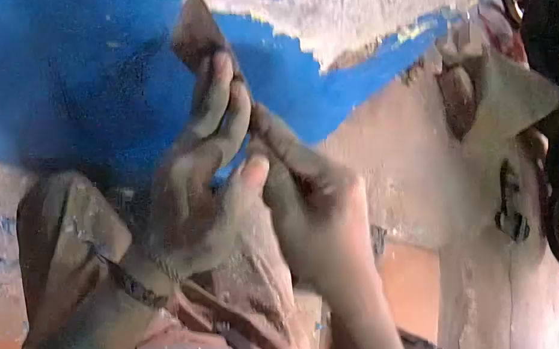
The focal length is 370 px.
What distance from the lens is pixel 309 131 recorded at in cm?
44.6

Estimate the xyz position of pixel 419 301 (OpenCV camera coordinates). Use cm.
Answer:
(39.4, 33.7, 92.9)

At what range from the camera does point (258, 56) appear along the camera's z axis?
1.051 ft

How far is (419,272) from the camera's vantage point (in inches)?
37.68

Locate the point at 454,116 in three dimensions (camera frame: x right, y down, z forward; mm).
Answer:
(579, -202, 1119)

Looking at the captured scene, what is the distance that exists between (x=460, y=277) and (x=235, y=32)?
1064 mm

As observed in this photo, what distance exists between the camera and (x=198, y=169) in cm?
23.1

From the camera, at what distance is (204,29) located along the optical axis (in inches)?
10.17

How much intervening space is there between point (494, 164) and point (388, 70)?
1.139m

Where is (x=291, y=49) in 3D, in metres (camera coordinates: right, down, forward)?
(0.012, -0.109, 0.310)

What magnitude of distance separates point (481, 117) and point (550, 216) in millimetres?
653

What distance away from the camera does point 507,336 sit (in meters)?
1.128

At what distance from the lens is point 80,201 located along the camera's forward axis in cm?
46.8

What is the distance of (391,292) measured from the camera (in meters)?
0.904

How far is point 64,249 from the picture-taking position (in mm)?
404
